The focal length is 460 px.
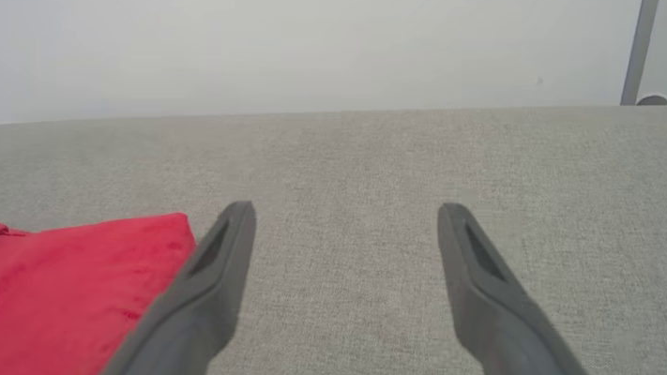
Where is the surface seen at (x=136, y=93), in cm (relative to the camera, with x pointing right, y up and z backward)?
(-30.1, 14.3, -69.6)

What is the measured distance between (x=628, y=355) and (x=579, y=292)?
38mm

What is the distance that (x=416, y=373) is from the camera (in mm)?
238

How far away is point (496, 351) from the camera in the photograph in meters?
0.077

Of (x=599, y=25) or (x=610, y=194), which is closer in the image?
(x=610, y=194)

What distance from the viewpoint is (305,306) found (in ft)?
0.906

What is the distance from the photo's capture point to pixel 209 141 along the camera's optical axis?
44.8cm

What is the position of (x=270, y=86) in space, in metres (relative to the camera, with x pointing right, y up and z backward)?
(-0.092, 0.145, -0.659)

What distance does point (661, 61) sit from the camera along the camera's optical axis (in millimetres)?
559

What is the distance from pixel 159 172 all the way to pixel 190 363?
0.362m

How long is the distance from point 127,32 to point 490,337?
685 mm

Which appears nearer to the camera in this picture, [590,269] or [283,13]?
[590,269]

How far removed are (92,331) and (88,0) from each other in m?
0.542

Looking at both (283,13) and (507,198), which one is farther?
(283,13)

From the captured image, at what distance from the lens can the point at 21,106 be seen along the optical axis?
73.1 cm

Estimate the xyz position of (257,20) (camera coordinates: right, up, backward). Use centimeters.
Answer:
(-10.2, 22.3, -59.9)

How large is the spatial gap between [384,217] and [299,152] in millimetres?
118

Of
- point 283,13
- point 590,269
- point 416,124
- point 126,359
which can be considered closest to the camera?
point 126,359

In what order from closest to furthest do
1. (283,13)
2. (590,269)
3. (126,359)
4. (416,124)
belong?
1. (126,359)
2. (590,269)
3. (416,124)
4. (283,13)

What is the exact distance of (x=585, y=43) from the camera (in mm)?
557

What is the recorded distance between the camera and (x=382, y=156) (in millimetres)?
385

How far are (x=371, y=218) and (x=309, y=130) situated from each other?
0.147 m

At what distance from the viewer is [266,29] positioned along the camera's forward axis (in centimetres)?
60.6
